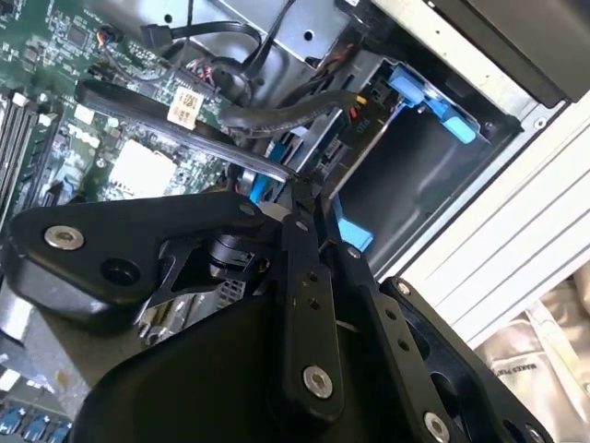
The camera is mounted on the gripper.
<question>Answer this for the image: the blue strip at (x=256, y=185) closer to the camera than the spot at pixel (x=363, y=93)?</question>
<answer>nope</answer>
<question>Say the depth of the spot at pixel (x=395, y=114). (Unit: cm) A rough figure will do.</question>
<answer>In this image, the depth of the spot at pixel (x=395, y=114) is roughly 17 cm.</answer>
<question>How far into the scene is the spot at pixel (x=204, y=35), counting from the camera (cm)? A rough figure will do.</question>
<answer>Measured from the camera, the spot at pixel (x=204, y=35) is 27 cm away.</answer>
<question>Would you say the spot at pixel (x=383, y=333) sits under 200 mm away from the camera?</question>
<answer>yep</answer>
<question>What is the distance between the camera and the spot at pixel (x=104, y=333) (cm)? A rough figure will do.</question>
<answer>The spot at pixel (x=104, y=333) sits 7 cm from the camera.</answer>
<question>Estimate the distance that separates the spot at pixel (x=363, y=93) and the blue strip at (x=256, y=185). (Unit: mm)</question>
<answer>The direct distance between the spot at pixel (x=363, y=93) and the blue strip at (x=256, y=185) works out to 88 mm.</answer>
